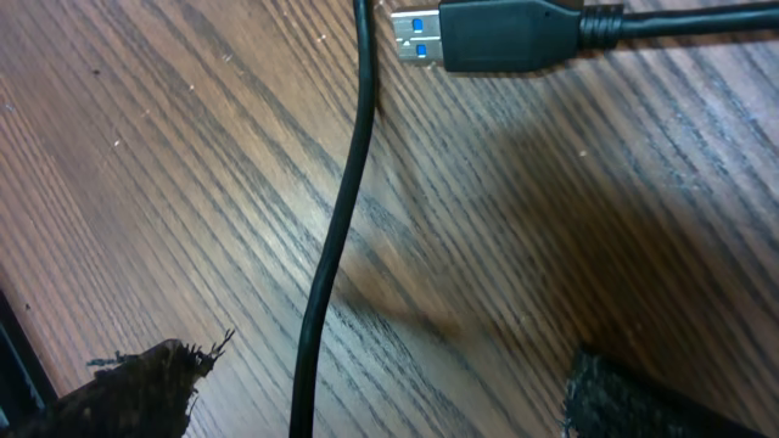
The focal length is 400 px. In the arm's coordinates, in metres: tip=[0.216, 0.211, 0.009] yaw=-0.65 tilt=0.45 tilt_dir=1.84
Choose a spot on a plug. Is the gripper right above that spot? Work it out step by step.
Plug: at (488, 34)
Where the gripper would land: (412, 326)
Offset right in the picture ≈ 0.020 m
Offset up in the picture ≈ 0.075 m
Picture right, in the arm's axes = (cos(yaw), sin(yaw)) = (cos(-0.65), sin(-0.65)) = (0.796, -0.605)
Picture up, in the arm's axes = (-sin(yaw), cos(yaw)) = (0.605, 0.796)
Move = offset right · picture right + offset up · picture up = 0.020 · (0.796, -0.605) + 0.075 · (0.605, 0.796) = (0.061, 0.048) m
Goal = tip + move = (0.216, 0.211) + (0.061, 0.048) = (0.277, 0.259) m
Length of the move = √(0.061² + 0.048²) = 0.078 m
Lined up (within 0.02 m)? 0.078 ≥ 0.02, so no
